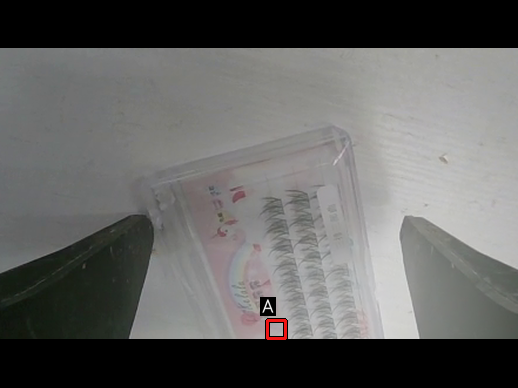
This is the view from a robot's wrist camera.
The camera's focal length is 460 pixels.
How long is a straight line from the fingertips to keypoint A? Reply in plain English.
0.052 m away.

